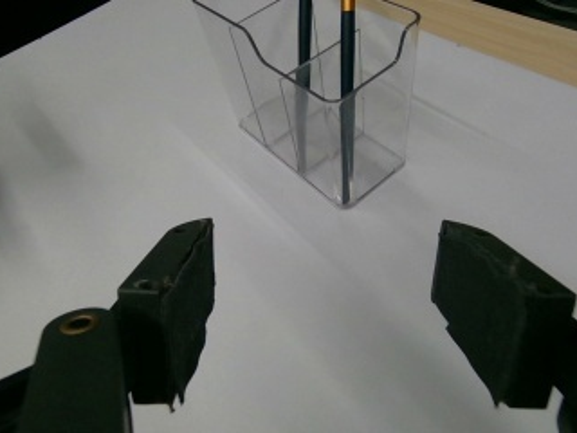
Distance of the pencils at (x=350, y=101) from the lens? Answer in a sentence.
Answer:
That's 7.3 inches.
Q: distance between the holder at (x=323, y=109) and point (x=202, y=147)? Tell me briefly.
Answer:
About 5.9 inches.
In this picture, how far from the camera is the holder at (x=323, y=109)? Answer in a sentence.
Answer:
It's about 7.4 inches away.
